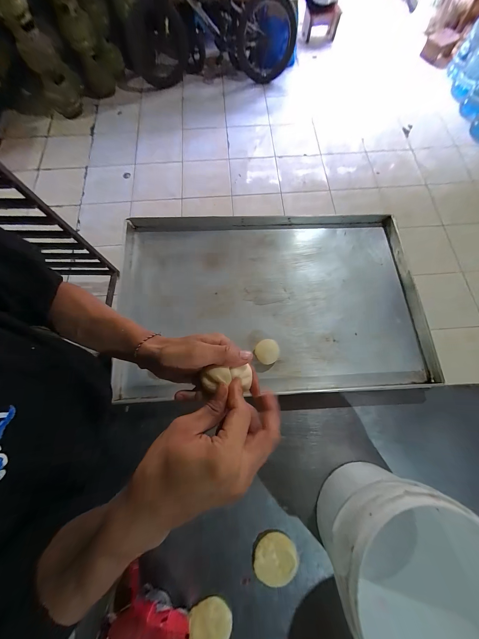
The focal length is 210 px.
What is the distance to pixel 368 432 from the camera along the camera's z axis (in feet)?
1.509

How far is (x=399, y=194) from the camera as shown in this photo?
67.21 inches

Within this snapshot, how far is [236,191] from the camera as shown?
5.684 ft

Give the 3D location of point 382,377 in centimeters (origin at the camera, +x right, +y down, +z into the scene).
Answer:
(32.1, 13.0, 47.9)

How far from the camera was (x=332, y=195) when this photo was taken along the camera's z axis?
5.963 feet

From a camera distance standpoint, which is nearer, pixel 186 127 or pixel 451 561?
pixel 451 561

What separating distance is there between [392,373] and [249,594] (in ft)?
1.665

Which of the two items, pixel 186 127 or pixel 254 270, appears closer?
pixel 254 270

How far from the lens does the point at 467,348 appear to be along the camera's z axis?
4.591 feet

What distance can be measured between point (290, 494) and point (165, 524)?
1.195ft

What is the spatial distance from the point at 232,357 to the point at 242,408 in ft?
0.173

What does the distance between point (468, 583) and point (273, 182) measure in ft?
6.786

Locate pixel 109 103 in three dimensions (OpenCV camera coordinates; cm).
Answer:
(-117.3, -194.6, 192.0)

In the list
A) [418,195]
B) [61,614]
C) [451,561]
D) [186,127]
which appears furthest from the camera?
[186,127]

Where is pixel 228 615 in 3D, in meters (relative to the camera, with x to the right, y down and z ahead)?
(-0.019, 0.521, 0.375)

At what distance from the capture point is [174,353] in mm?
228

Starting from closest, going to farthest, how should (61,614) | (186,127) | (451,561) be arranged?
1. (61,614)
2. (451,561)
3. (186,127)

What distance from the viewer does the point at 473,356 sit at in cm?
138.5

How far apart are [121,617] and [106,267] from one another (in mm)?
1441

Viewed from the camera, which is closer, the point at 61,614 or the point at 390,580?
the point at 61,614

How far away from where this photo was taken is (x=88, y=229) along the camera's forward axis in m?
1.538

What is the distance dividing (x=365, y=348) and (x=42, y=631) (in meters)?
0.618

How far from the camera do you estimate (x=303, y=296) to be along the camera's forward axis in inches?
21.23
